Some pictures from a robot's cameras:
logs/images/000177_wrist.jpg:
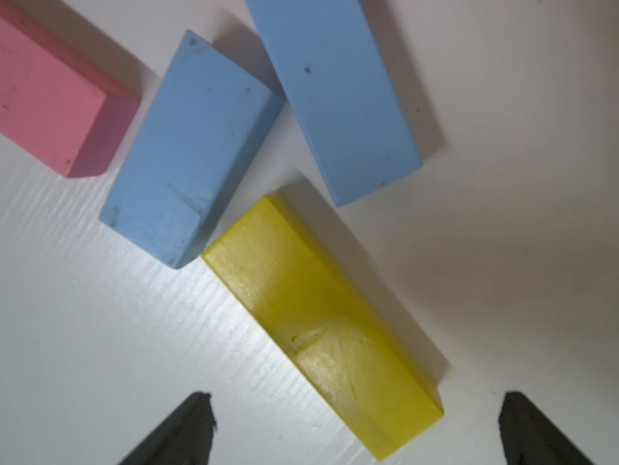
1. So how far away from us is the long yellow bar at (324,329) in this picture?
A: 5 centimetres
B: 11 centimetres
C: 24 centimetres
B: 11 centimetres
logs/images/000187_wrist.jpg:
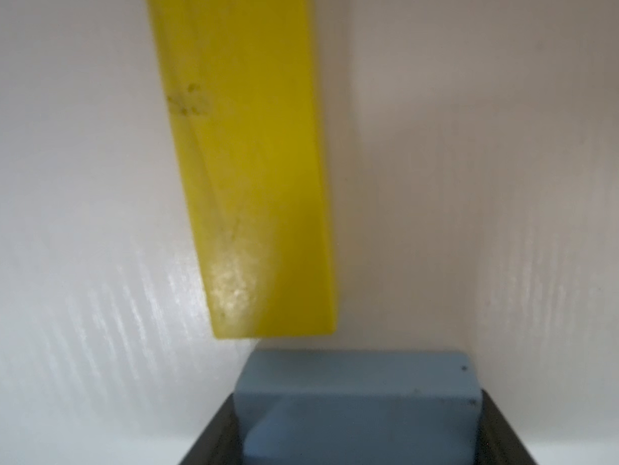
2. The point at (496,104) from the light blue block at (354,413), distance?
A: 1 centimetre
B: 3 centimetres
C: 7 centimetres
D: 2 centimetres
C: 7 centimetres
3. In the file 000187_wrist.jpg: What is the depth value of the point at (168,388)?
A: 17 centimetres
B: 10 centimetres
B: 10 centimetres
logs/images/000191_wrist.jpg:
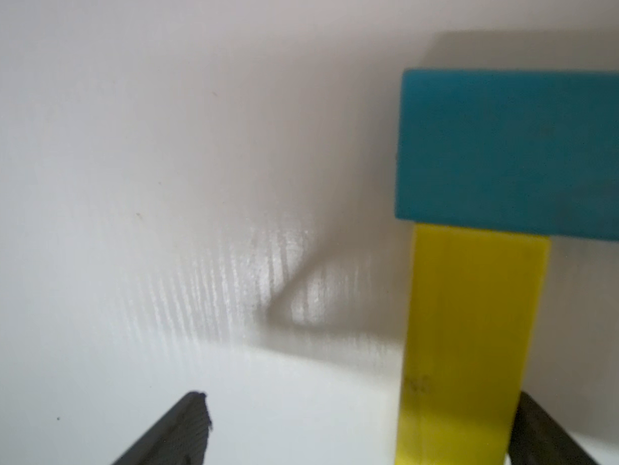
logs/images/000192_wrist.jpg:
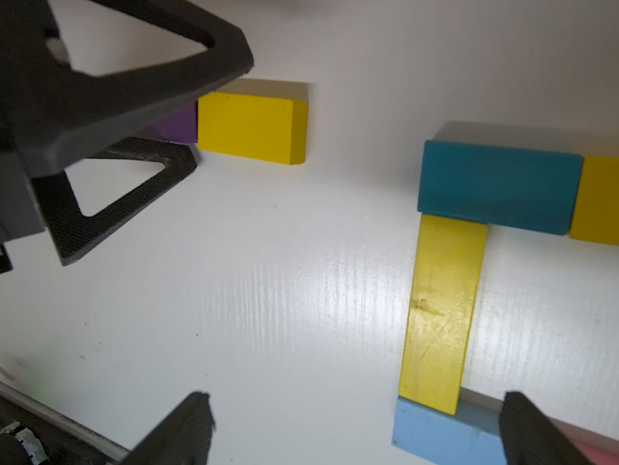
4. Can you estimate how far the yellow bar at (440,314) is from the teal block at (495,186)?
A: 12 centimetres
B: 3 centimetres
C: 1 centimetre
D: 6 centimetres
D: 6 centimetres
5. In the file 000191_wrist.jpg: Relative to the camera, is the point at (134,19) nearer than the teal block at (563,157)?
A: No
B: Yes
A: No
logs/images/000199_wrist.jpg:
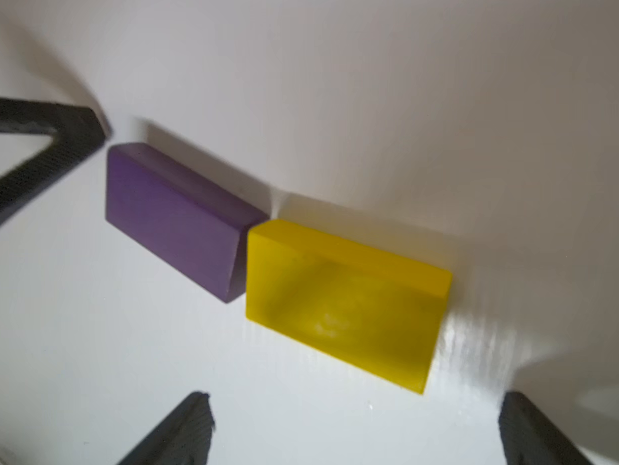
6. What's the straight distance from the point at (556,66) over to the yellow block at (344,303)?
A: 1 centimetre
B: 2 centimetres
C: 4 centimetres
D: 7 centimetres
D: 7 centimetres
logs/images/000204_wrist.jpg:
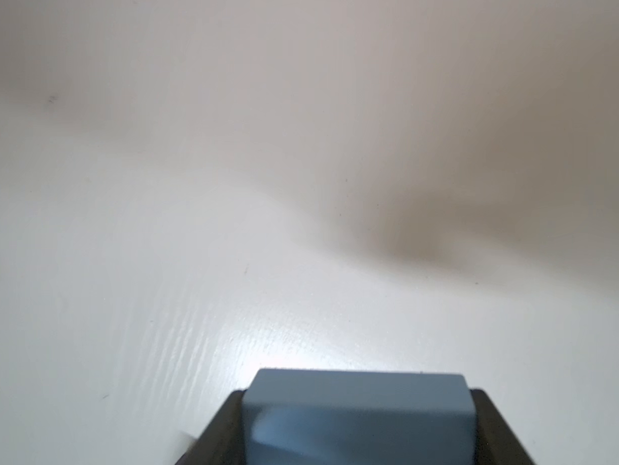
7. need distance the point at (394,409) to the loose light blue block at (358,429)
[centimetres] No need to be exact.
1 centimetre
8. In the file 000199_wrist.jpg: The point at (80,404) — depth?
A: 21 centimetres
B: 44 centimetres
A: 21 centimetres
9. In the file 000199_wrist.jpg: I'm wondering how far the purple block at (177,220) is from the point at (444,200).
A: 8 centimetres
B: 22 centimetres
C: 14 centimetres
A: 8 centimetres
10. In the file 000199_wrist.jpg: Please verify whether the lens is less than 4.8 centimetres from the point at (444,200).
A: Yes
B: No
B: No
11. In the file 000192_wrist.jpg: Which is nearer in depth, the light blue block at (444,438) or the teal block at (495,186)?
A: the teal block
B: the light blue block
A: the teal block
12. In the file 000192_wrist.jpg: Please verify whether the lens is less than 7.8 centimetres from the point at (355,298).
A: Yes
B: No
B: No
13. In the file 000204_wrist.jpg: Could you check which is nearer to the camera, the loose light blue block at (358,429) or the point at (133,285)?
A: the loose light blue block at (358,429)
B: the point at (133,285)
A: the loose light blue block at (358,429)
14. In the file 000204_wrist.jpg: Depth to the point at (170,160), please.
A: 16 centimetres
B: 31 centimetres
A: 16 centimetres
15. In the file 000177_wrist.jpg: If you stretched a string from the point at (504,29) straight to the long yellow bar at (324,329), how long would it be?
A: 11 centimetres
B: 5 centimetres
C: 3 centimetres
A: 11 centimetres
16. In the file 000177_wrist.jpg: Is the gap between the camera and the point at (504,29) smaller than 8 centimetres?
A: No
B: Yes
A: No
